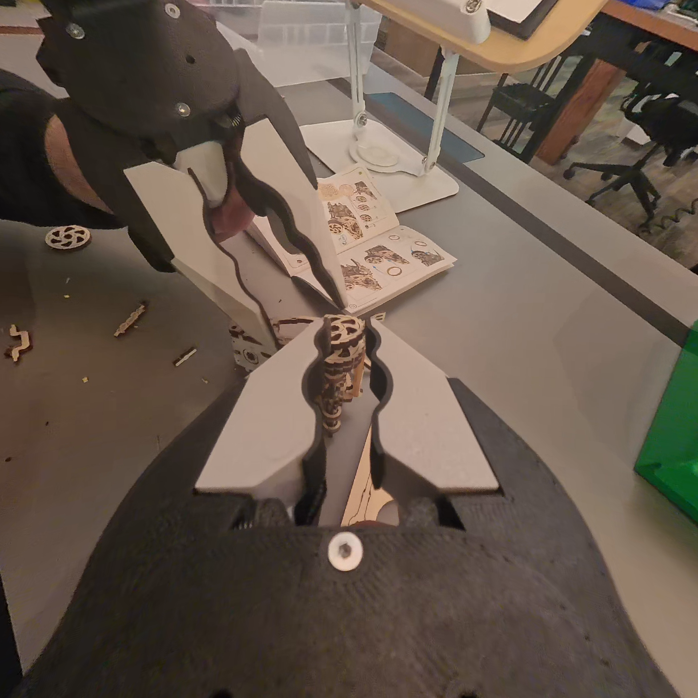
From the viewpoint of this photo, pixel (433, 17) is 26 centimeters away.
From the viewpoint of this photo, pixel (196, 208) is 14 centimeters away.
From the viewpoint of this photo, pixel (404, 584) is 5 centimeters away.
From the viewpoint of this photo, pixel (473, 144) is 53 centimeters away.
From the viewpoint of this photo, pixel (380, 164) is 41 centimeters away.
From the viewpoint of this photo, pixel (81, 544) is 16 centimeters away.
